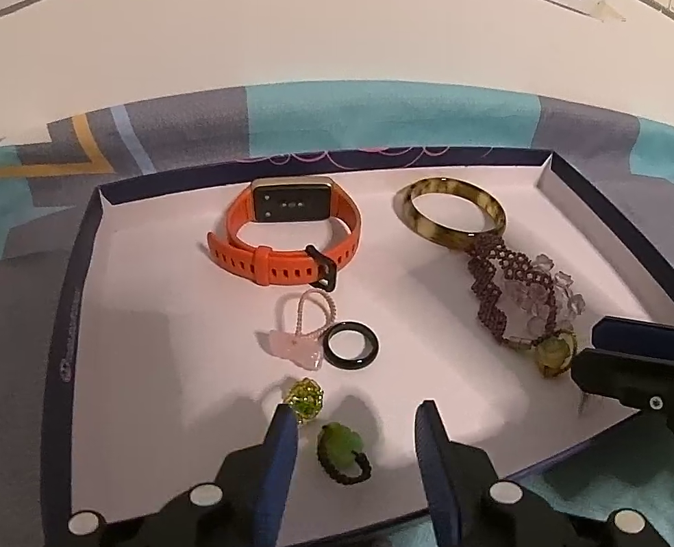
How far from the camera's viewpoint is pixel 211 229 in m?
0.219

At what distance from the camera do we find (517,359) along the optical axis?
0.564 ft

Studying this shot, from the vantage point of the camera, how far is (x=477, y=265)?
0.679 ft

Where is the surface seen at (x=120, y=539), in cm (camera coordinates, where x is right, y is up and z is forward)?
(-4.4, -5.1, 6.3)

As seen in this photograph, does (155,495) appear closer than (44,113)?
Yes

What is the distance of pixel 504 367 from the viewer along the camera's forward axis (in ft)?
0.554

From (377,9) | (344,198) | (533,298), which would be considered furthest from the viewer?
(377,9)

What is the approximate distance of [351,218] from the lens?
0.691 feet

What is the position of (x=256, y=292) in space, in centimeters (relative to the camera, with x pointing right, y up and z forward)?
(-3.6, -0.8, 18.9)

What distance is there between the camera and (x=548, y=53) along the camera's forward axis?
1.036 feet

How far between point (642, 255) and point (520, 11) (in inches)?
8.98

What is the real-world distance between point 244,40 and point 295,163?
0.112 meters

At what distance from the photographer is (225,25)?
24.4cm

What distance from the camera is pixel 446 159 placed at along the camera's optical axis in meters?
0.254

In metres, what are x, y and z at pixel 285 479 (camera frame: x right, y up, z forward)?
(-0.013, -0.050, 0.093)

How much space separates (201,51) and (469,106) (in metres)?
0.211

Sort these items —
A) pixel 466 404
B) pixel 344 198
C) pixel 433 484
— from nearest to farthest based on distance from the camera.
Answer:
1. pixel 433 484
2. pixel 466 404
3. pixel 344 198

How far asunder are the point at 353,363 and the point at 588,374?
93 mm

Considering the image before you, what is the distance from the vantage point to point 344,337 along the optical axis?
6.85 inches

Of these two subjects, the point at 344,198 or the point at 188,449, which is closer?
the point at 188,449

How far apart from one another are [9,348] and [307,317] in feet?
0.480

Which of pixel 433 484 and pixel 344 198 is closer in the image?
pixel 433 484

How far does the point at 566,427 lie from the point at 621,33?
16.12 inches
